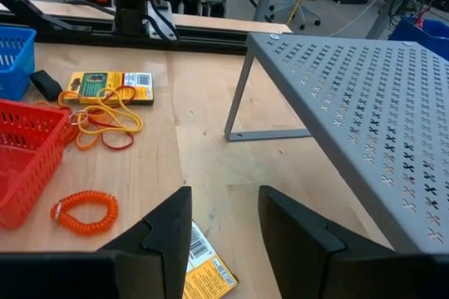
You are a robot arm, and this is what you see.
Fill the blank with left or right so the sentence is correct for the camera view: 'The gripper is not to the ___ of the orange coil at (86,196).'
left

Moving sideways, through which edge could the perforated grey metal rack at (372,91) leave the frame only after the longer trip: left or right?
left

